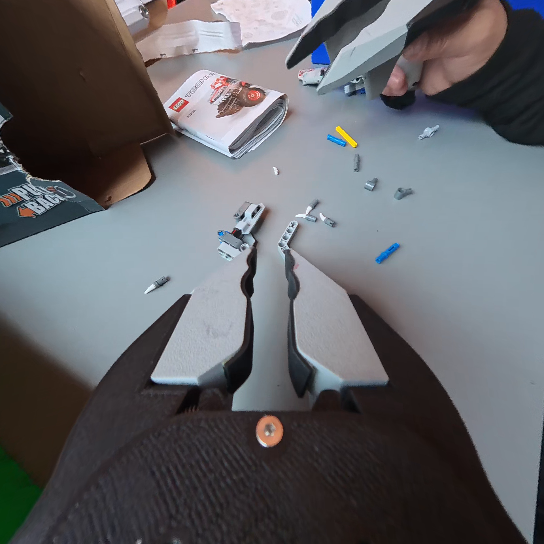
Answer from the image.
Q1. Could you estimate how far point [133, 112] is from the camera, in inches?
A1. ~10.1 in.

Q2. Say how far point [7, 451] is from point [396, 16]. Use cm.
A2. ~37.8 cm.

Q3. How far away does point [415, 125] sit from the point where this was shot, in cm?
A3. ~26.6 cm.

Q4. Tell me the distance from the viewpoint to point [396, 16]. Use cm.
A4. ~15.4 cm.

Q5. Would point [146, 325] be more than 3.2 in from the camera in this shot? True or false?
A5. True.

